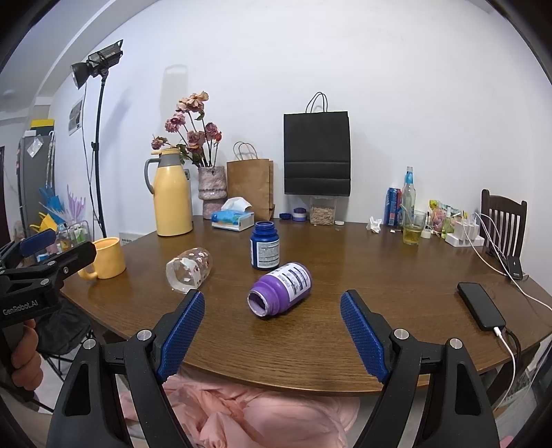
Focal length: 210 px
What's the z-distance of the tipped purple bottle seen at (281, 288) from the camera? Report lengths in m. About 0.294m from the camera.
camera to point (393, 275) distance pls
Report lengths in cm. Its depth is about 41.1cm.
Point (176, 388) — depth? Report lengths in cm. 28.9cm.
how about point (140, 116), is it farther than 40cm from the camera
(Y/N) Y.
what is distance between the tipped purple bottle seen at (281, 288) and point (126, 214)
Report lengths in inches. About 53.7in, straight-line.
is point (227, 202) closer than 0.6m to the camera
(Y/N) N.
